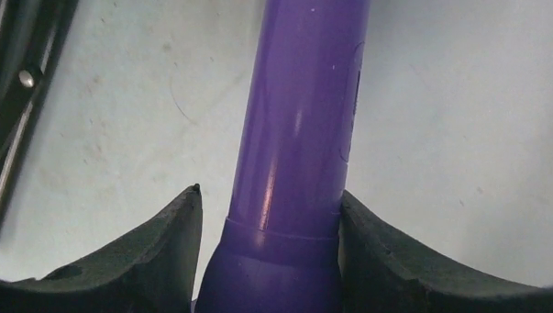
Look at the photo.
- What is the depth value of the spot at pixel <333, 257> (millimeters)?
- 113 millimeters
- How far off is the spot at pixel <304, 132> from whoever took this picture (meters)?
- 0.108 meters
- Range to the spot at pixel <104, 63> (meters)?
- 0.197 meters
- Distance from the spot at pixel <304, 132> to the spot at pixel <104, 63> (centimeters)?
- 13.6 centimeters
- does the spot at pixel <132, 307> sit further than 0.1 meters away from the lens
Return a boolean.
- false
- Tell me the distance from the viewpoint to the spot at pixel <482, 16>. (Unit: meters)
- 0.163 meters
